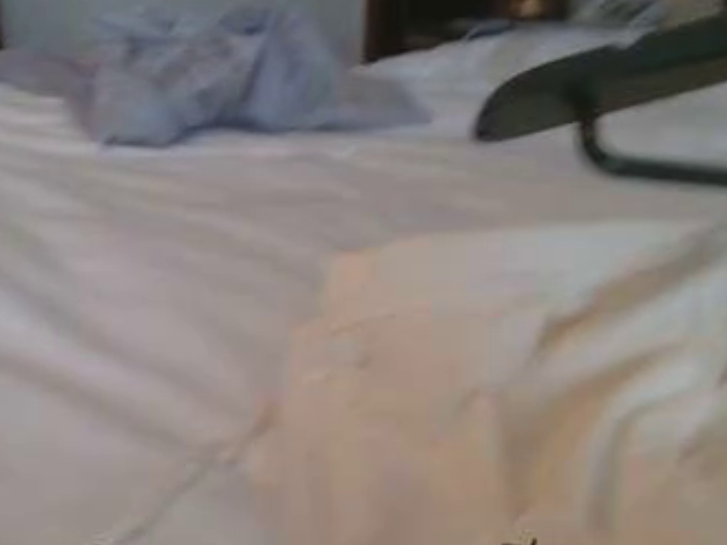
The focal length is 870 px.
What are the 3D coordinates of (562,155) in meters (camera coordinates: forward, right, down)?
(0.858, 0.183, -0.107)

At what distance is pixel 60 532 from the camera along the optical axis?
25.5cm

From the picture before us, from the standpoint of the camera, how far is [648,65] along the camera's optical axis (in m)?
0.321

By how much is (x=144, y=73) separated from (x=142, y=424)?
0.598m

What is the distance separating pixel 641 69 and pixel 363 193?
34.9 centimetres

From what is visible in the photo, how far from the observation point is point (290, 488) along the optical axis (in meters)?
0.288

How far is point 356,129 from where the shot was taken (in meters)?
0.962

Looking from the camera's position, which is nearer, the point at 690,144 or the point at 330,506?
the point at 330,506

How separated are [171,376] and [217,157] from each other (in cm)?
42.7

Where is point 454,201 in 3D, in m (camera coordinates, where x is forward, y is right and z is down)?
(0.678, 0.066, -0.051)

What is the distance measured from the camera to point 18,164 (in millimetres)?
742

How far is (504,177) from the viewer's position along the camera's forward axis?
743 mm

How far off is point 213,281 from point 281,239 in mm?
77

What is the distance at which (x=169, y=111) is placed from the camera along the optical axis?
32.41 inches

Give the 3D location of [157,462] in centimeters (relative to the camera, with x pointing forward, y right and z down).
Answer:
(30.2, -7.4, 6.8)

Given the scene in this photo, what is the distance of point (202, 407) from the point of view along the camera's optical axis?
0.344 metres

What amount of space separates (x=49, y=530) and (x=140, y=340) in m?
0.151

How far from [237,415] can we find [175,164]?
0.451m

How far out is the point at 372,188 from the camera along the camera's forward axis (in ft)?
2.219
